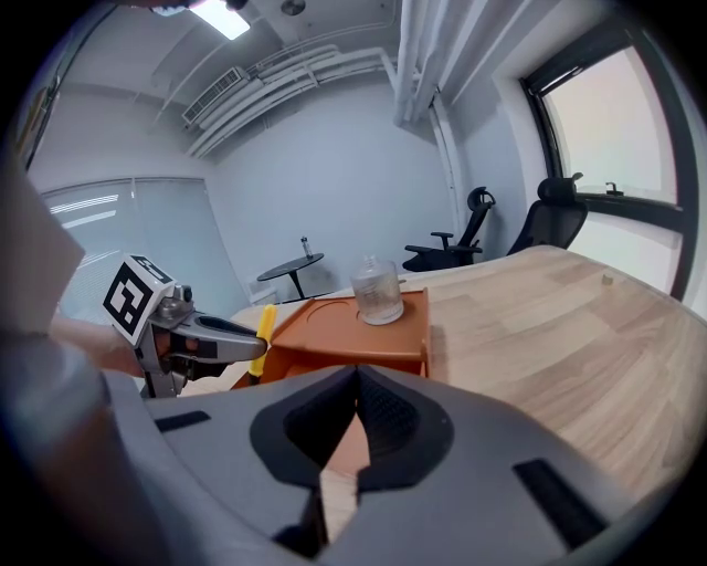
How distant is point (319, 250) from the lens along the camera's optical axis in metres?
2.136

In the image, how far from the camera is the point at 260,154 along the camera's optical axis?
68.33 inches

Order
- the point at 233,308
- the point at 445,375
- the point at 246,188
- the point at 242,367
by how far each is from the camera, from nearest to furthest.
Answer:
1. the point at 445,375
2. the point at 242,367
3. the point at 246,188
4. the point at 233,308

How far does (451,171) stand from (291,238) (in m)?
1.998

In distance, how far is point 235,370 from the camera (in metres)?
0.295

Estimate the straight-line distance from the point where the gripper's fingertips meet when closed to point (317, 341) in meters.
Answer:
0.137

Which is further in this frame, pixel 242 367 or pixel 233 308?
pixel 233 308

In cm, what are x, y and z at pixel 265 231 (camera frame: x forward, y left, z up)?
(210.7, 125.3, 70.6)

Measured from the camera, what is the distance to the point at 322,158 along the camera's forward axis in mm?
1708

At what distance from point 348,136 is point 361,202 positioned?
2.715 ft

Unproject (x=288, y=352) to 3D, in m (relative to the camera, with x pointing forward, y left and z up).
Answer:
(0.260, 0.113, -0.118)

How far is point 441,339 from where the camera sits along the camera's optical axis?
254mm

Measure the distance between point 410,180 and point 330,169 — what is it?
0.937 metres

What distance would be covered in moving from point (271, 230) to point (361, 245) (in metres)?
1.264

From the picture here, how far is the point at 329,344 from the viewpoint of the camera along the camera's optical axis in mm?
216

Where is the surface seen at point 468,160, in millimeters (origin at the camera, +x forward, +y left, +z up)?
(1203, -1083, 1163)

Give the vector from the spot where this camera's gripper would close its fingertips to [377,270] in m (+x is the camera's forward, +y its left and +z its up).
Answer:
(0.108, -0.035, 0.069)

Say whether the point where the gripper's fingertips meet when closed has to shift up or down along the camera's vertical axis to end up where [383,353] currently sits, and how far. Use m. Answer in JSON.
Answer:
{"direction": "down", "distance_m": 0.027}

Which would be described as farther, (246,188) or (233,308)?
(233,308)

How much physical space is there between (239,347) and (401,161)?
84.80 inches

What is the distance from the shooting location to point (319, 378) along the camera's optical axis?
3.59 inches

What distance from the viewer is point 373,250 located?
2048 mm

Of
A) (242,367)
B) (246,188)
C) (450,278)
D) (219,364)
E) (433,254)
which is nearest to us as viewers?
(219,364)

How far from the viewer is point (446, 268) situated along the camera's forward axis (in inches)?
46.20

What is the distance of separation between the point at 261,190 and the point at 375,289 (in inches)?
97.38

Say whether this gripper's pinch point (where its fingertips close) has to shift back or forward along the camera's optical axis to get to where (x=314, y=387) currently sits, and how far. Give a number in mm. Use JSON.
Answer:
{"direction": "back", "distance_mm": 23}

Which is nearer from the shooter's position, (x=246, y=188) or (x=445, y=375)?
(x=445, y=375)
